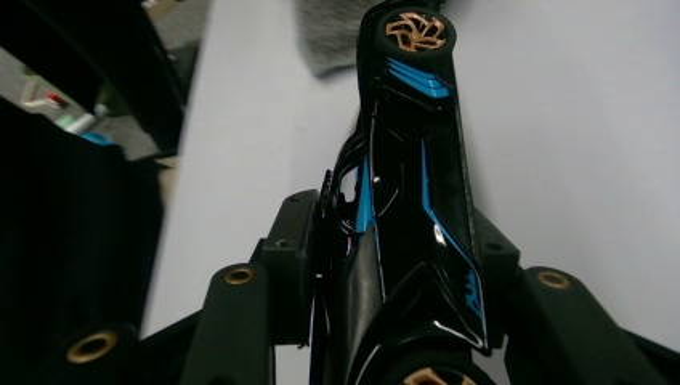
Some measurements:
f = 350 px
depth diff the spot at 135,316 - the spot at 566,50	46 mm.
range to the spot at 440,162	79 mm.
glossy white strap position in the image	Not found.
the black-and-blue toy car range from camera	76 mm.
